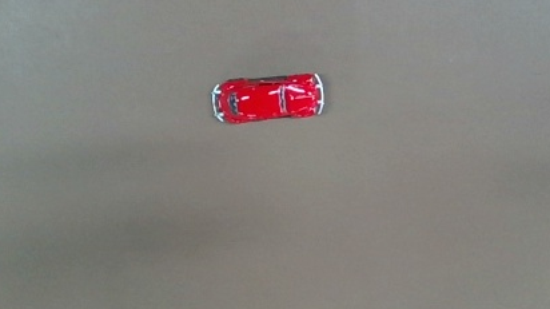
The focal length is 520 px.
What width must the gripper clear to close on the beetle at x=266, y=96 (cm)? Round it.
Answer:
approx. 4 centimetres
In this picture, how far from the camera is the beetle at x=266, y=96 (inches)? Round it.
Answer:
approx. 21 inches
